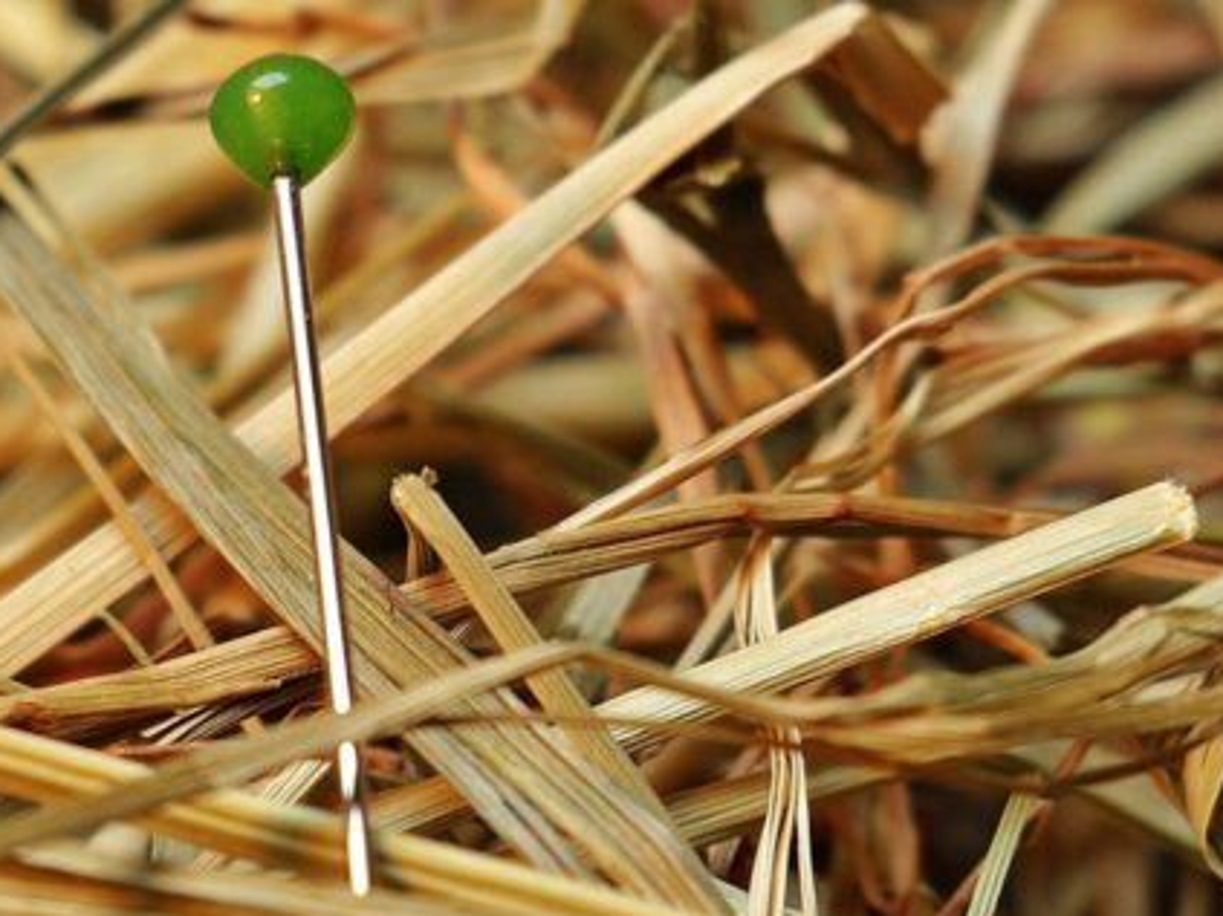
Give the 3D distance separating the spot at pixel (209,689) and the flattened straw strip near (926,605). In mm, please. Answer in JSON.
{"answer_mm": 20}
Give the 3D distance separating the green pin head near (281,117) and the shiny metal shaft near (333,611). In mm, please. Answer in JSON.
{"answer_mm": 14}
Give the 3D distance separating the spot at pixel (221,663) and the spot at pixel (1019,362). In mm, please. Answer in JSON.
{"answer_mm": 31}
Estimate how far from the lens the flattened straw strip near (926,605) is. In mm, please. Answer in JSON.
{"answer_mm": 90}
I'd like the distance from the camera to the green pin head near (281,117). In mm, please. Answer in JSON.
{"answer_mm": 92}
